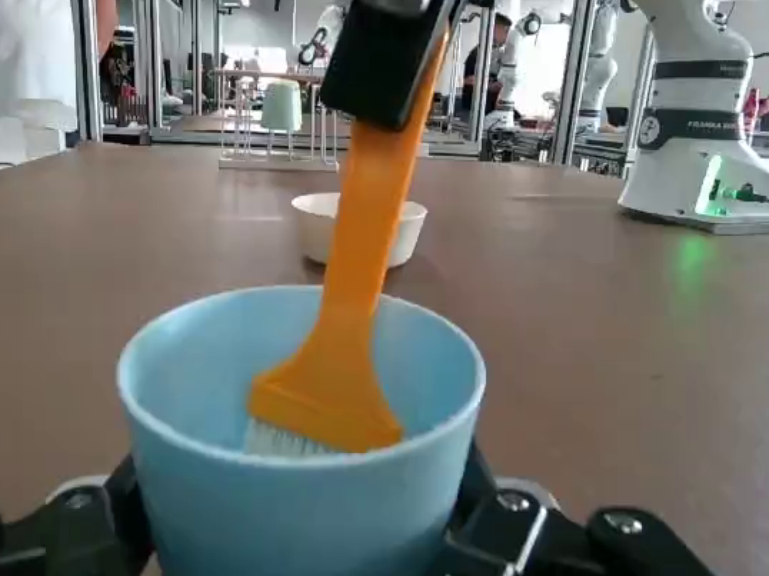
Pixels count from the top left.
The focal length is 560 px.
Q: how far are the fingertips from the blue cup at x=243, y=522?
6.5 centimetres

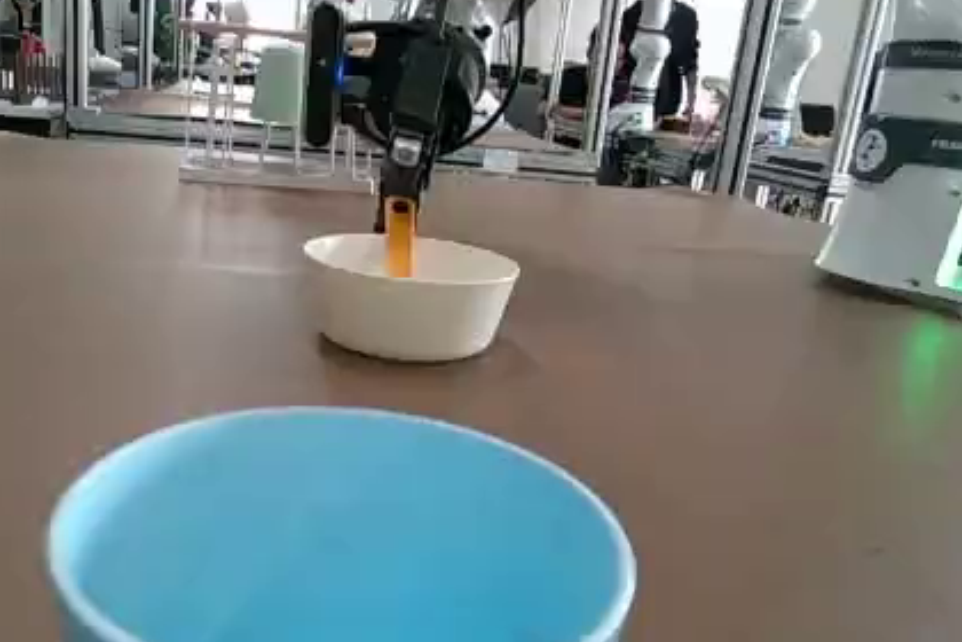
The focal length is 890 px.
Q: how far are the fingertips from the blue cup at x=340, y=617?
0.4 centimetres

